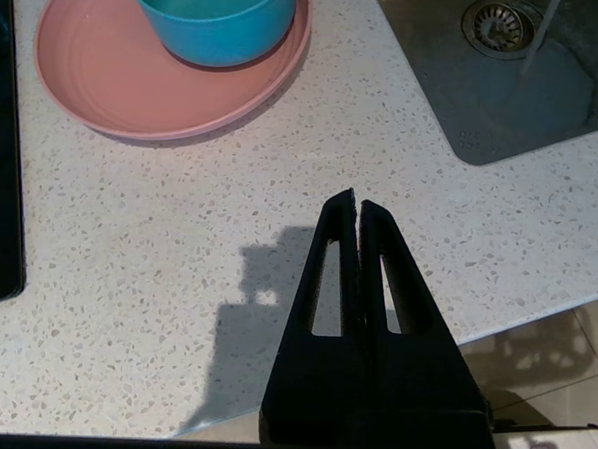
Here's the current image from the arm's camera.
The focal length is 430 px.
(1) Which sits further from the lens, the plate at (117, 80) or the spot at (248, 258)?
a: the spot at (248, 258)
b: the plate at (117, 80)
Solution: b
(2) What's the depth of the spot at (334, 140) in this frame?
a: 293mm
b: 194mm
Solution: a
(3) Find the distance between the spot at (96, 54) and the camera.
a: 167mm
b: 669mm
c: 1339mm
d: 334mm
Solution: d
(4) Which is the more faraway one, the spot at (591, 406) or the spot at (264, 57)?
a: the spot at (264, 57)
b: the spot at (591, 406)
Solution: b
